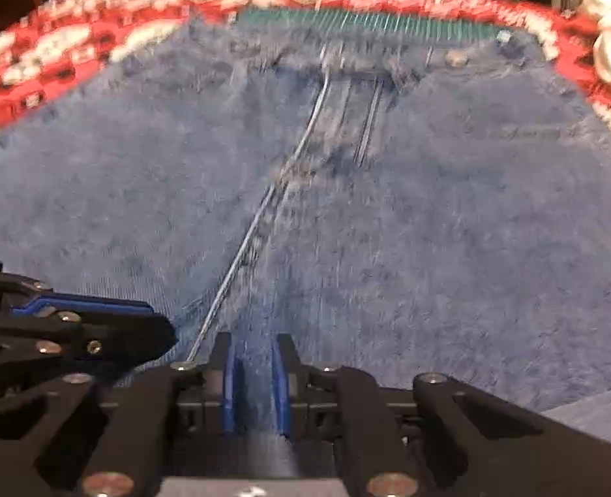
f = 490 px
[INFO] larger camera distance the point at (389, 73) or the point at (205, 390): the point at (389, 73)
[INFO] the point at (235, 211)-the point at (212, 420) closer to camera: the point at (212, 420)
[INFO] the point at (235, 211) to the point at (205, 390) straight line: 15.5 centimetres
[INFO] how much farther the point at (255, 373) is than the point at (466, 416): 9.8 centimetres
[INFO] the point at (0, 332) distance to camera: 11.1 centimetres
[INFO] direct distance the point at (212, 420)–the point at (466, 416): 4.8 centimetres
